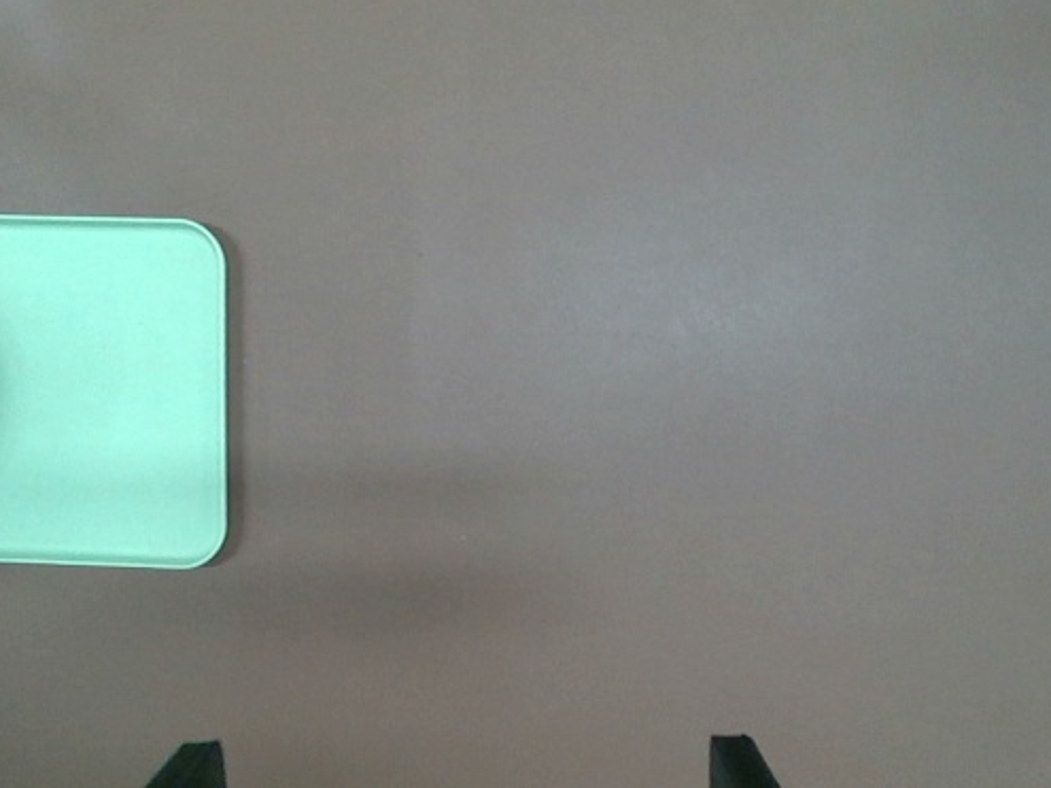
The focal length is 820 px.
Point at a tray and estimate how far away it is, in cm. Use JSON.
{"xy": [54, 432], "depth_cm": 63.2}
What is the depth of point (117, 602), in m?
0.649
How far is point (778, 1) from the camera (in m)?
0.585
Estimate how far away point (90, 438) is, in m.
0.632
